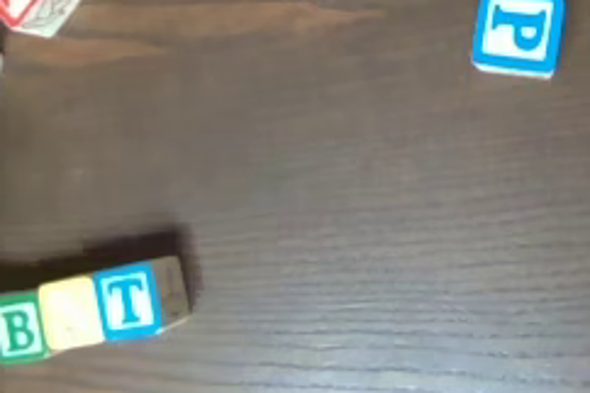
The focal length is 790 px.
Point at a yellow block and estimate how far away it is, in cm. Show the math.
Pixel: (69, 299)
Edges: (65, 281), (77, 348)
Size in the image = sqrt((77 - 65)^2 + (348 - 281)^2) = 68 px
Actual size ≈ 3.1 cm
Depth = focal length * actual size / size in the image = 790 * 3.1 / 68 = 36.0 cm
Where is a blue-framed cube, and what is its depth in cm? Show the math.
Pixel: (518, 40)
Edges: (477, 27), (562, 37)
Size in the image = sqrt((562 - 477)^2 + (37 - 27)^2) = 86 px
Actual size ≈ 3.0 cm
Depth = focal length * actual size / size in the image = 790 * 3.0 / 86 = 27.6 cm
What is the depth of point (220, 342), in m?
0.365
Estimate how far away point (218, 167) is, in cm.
37.0
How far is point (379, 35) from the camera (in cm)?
34.5
